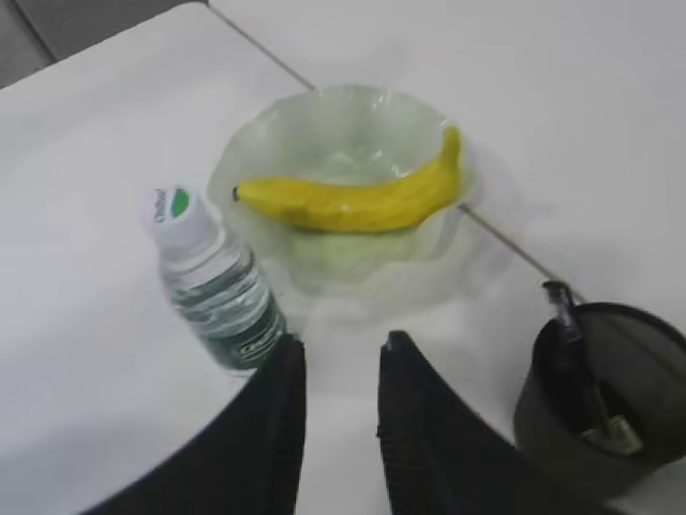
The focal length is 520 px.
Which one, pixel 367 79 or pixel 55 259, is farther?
pixel 367 79

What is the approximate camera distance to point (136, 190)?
1.759 feet

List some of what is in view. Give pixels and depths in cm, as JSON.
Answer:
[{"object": "eraser", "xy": [613, 432], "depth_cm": 32.6}]

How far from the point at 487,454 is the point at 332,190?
0.383 metres

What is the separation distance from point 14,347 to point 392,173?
0.359 meters

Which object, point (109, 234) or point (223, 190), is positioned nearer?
point (223, 190)

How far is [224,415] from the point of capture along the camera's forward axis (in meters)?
0.083

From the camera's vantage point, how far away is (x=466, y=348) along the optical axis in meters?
0.386

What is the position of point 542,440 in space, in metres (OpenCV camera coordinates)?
(0.108, 0.111, 0.290)

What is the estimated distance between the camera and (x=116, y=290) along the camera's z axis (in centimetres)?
46.5

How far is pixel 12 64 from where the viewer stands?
1.039 metres

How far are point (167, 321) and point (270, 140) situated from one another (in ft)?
0.608

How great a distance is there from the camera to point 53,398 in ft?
1.350

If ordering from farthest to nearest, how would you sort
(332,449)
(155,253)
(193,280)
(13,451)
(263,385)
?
(155,253)
(13,451)
(332,449)
(193,280)
(263,385)

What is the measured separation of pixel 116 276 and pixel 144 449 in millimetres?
164

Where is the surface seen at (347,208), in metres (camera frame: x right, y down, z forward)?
(0.002, -0.024, 0.436)

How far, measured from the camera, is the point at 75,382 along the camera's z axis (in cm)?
41.7

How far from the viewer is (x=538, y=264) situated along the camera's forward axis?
0.419 m
